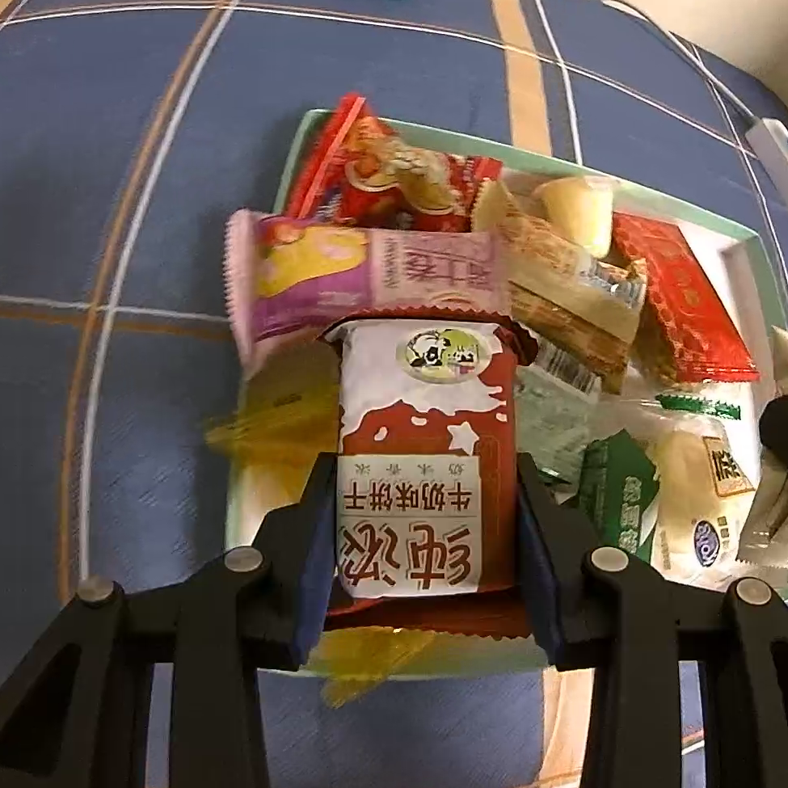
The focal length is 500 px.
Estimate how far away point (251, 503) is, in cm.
15.6
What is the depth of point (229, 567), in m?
0.072
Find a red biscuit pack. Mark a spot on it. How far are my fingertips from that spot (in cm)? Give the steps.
Where the fingertips would meet: at (418, 469), depth: about 13.1 cm
Red biscuit pack: at (361, 177), depth: about 19.3 cm
Ahead = object depth - fingertip depth = 19.3 - 13.1 = 6.2 cm
Right of the fingertips: about -2.3 cm
Down from the fingertips: about -10.0 cm
Distance = sqrt(ahead^2 + right^2 + down^2) = sqrt(6.2^2 + (-2.3)^2 + (-10.0)^2) = 12.0 cm
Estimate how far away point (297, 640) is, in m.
0.064
